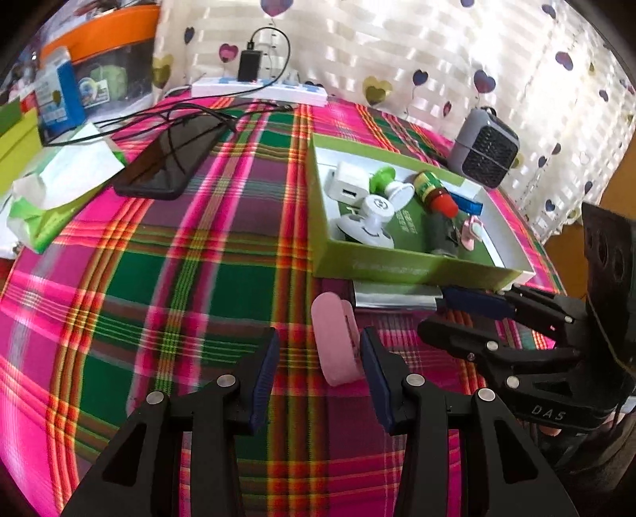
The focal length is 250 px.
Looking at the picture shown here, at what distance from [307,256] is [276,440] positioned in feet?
0.380

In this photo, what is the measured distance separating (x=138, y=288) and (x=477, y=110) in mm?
459

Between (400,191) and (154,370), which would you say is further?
(400,191)

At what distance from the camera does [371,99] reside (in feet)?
1.480

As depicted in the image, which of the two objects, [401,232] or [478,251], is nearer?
[401,232]

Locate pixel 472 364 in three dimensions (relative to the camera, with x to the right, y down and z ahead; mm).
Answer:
(116, 71, 147)

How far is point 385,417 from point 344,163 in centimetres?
20.7

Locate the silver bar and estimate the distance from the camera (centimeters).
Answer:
(394, 297), 15.9 centimeters

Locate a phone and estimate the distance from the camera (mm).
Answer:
[171, 161], 184 mm

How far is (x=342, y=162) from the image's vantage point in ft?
0.708

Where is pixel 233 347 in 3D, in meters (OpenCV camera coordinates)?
(-0.045, 0.041, 0.121)

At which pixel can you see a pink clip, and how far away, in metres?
(334, 338), 0.120 metres

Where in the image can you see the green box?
[398, 273]

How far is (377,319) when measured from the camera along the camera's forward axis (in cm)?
15.2

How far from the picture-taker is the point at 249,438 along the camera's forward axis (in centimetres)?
9.5

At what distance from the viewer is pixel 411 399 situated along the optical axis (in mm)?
70

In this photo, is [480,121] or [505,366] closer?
[505,366]

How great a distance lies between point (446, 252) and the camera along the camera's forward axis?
0.175 meters

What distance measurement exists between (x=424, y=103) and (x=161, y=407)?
66.1 cm

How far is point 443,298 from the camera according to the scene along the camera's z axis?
17.0 cm

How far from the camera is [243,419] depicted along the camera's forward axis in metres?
0.065
